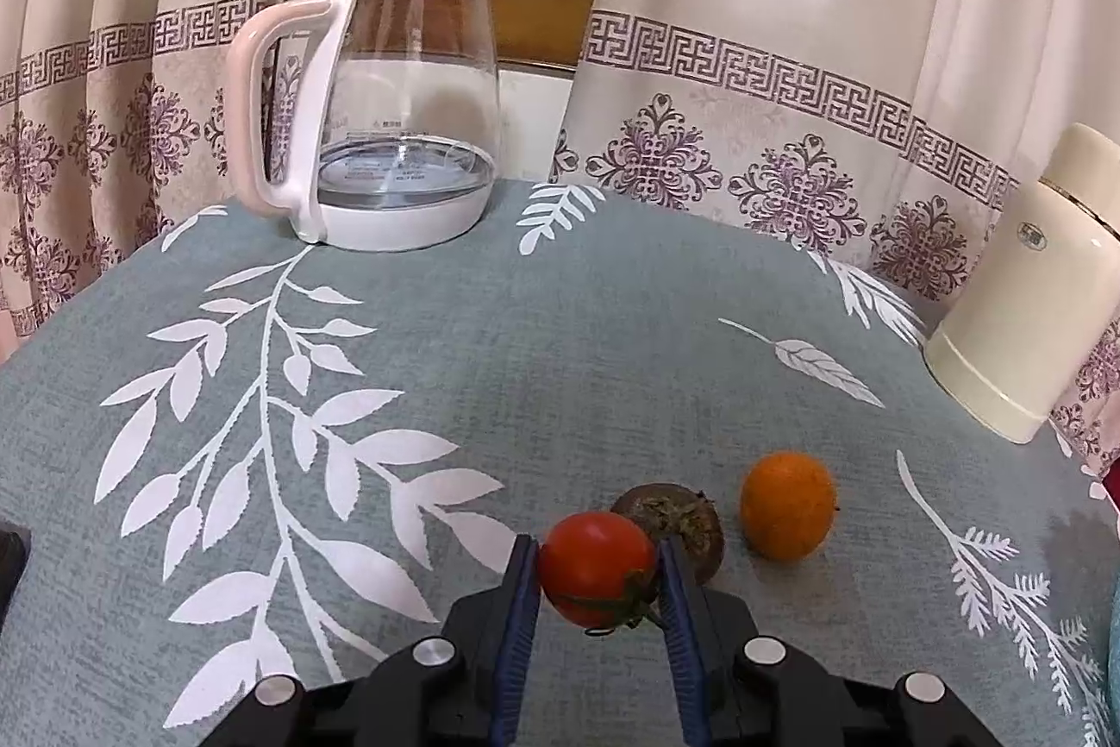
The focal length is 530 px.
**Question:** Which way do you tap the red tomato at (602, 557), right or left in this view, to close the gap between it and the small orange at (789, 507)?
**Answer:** right

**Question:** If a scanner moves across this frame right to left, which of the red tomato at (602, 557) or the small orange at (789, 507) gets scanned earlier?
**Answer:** the small orange

